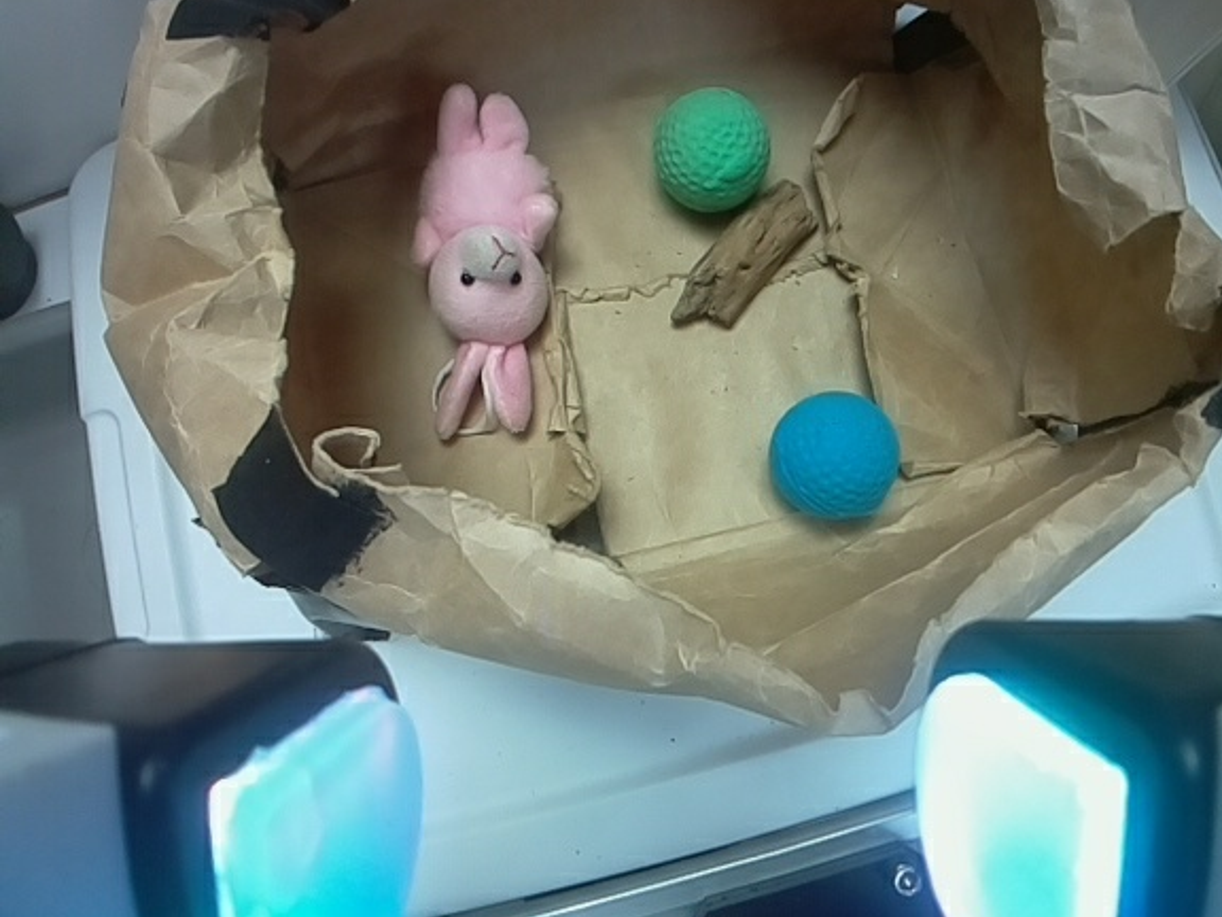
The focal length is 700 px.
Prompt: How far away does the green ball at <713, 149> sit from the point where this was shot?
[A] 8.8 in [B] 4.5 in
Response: [A]

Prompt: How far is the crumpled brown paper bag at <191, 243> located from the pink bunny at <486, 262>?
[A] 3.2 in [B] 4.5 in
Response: [A]

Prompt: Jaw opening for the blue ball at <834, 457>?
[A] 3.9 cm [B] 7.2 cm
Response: [A]

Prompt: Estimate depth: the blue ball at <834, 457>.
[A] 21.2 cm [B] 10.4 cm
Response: [A]

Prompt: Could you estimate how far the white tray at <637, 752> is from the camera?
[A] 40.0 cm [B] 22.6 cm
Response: [B]

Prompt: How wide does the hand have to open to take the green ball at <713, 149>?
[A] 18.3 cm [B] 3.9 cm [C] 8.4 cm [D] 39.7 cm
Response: [B]

